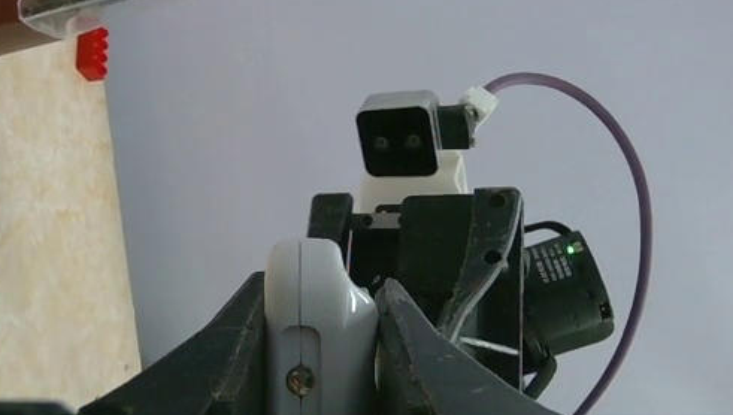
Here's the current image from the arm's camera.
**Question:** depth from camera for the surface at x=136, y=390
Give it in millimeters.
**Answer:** 80

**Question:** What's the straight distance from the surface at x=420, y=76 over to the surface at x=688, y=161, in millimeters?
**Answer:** 363

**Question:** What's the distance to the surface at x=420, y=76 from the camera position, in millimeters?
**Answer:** 826

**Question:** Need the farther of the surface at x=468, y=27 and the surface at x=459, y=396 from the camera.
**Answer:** surface at x=468, y=27

